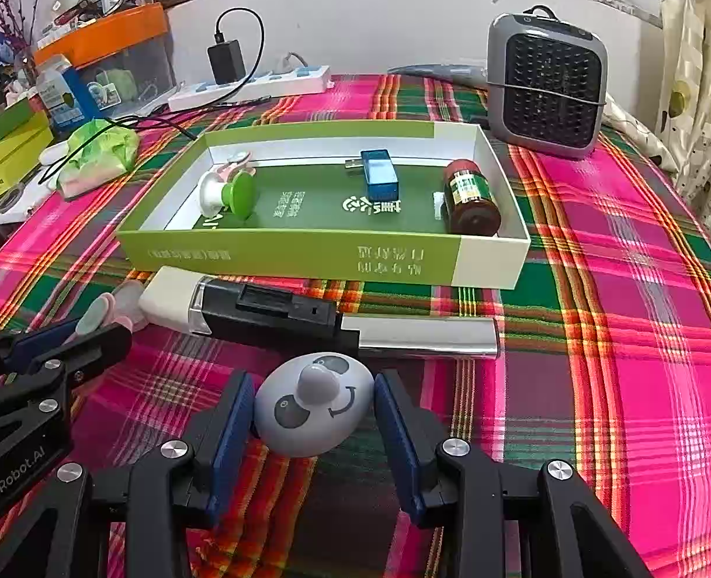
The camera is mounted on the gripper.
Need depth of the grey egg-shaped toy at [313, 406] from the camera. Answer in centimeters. 11 cm
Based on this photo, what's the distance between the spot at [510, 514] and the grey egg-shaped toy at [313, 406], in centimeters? 7 cm
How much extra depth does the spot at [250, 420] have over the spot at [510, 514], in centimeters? 4 cm
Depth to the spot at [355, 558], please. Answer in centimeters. 10 cm
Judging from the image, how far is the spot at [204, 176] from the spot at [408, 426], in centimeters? 21 cm
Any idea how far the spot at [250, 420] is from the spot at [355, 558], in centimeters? 7 cm
